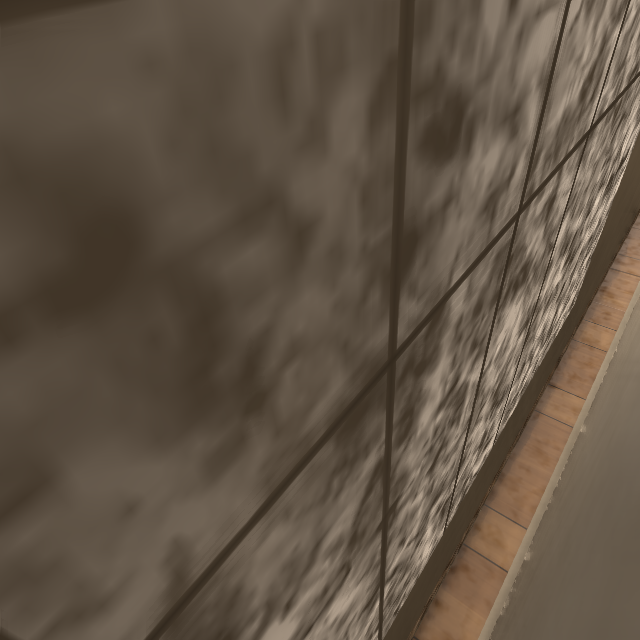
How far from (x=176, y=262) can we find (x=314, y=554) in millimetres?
217

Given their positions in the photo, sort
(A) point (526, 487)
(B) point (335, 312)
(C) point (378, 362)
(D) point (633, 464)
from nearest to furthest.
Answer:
1. (B) point (335, 312)
2. (C) point (378, 362)
3. (D) point (633, 464)
4. (A) point (526, 487)

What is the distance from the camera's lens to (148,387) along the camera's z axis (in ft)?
0.385

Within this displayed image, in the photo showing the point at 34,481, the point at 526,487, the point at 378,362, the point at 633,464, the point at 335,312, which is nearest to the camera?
the point at 34,481

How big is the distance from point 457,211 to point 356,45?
5.13 inches

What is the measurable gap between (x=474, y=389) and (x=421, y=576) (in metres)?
0.494

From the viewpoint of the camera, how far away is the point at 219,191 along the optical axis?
0.112m

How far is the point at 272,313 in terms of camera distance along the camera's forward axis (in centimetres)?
14.8

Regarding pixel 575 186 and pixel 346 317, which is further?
pixel 575 186

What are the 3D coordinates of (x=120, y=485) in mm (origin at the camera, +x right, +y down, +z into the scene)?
(-52, 43, 122)

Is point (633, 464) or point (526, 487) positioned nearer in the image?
point (633, 464)

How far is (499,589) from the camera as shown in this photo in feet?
3.746

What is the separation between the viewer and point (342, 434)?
233 millimetres

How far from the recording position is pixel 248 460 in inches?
6.68

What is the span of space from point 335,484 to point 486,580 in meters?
1.135

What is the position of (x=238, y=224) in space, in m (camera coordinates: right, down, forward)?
(-0.021, -0.025, 0.121)

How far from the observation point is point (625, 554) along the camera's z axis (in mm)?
203

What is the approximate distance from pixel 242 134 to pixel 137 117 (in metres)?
0.028

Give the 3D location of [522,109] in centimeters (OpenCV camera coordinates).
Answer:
(11.5, -12.0, 26.8)

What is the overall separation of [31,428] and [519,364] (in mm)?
683

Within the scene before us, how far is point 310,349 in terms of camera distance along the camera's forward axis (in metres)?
0.176

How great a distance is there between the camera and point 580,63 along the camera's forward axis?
0.331 m

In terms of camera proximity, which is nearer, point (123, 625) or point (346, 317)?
point (123, 625)
